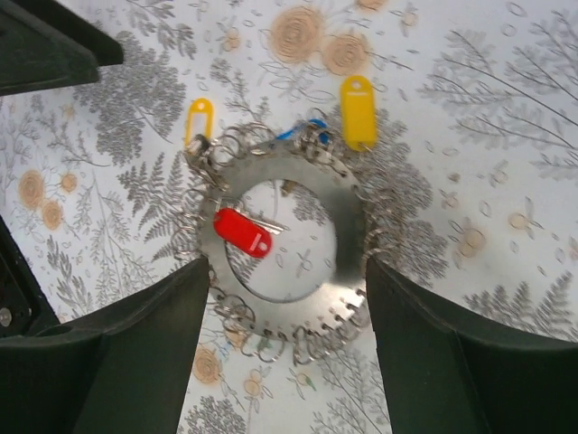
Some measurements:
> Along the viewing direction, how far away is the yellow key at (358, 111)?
About 22.1 cm.
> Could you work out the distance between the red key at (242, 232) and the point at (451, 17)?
About 18.9 cm.
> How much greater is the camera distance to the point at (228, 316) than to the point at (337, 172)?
About 3.6 cm.
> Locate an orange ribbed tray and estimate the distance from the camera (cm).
I can't see the orange ribbed tray here.
